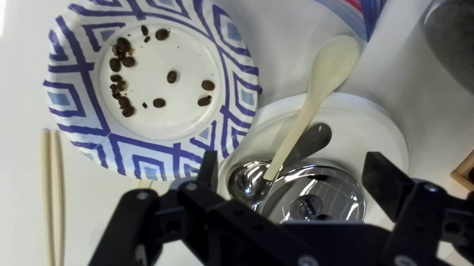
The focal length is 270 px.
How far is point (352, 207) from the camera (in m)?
0.294
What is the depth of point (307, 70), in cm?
23.7
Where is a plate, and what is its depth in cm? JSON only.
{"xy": [149, 145], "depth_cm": 23.4}
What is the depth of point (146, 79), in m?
0.221
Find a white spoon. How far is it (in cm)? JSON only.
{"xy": [336, 58], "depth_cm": 23.3}
